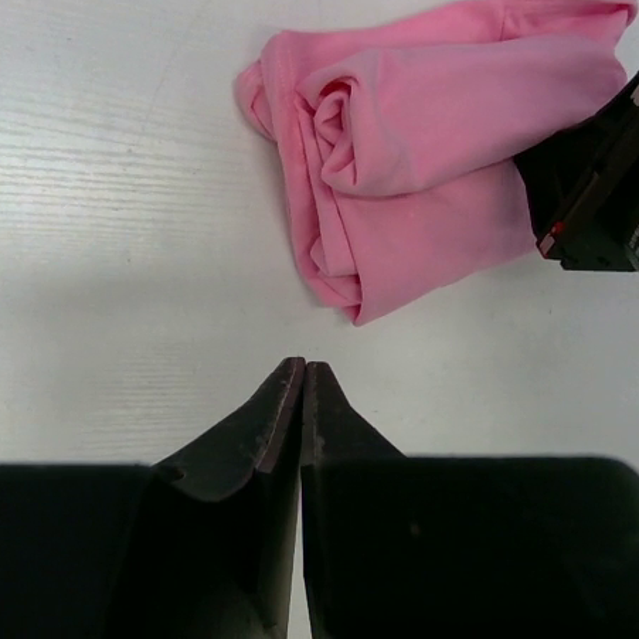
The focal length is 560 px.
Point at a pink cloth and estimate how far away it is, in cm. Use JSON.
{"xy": [400, 121], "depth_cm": 26.7}
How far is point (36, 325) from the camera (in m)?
0.275
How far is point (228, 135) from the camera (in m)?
0.302
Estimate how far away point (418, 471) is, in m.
0.034
